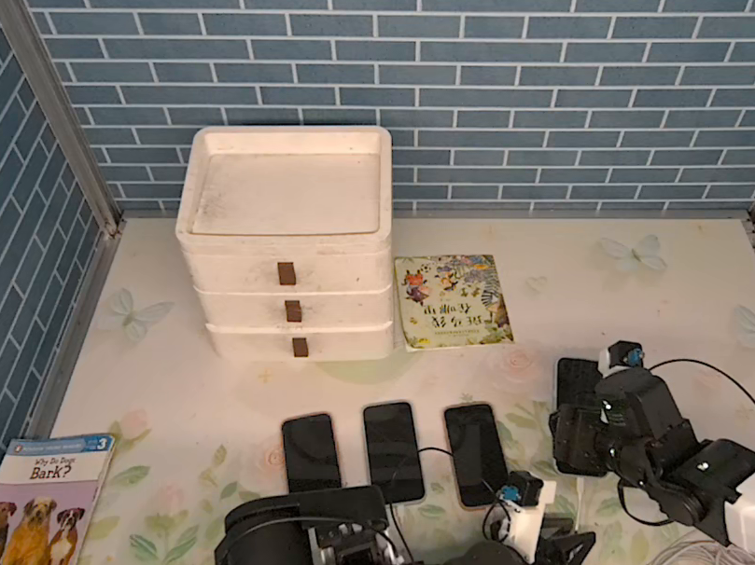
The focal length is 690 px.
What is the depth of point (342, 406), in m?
0.985
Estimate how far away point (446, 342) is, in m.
1.050
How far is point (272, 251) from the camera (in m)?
0.863
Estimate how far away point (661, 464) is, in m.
0.643
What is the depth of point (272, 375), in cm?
101.8
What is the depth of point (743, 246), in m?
1.210
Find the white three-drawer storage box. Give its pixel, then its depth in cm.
(285, 234), 86.4 cm
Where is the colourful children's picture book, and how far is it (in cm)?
(450, 300), 111.2 cm
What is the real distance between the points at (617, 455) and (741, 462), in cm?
13.3
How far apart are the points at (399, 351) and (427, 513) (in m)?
0.250
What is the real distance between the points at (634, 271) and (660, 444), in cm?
56.3
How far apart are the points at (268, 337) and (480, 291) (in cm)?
35.2
